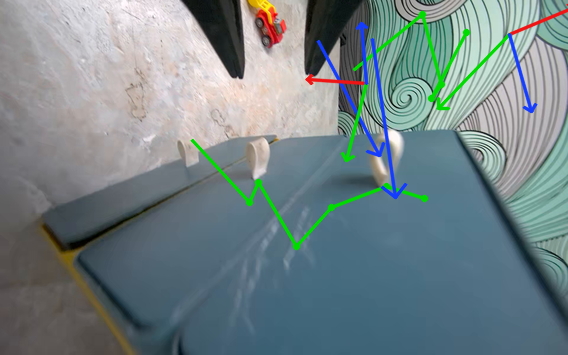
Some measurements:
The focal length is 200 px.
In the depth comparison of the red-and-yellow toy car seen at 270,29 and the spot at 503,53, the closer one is the red-and-yellow toy car seen at 270,29.
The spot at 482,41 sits 505 millimetres from the camera.
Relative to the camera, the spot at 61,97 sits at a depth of 130 millimetres.
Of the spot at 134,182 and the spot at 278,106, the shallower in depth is the spot at 134,182.
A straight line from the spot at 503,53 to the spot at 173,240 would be 783 millimetres long.
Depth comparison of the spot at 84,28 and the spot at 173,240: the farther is the spot at 84,28.
